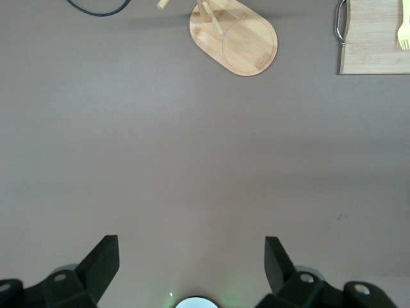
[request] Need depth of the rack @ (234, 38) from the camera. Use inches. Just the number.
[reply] 22.7
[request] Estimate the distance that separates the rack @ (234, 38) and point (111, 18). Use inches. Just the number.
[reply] 11.8
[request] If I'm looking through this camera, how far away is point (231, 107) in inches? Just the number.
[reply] 24.2
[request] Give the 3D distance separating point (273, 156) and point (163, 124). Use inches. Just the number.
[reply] 11.4
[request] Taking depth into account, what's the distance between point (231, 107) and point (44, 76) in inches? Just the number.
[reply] 19.1
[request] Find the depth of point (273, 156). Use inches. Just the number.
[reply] 24.8
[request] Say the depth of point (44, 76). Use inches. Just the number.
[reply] 24.7
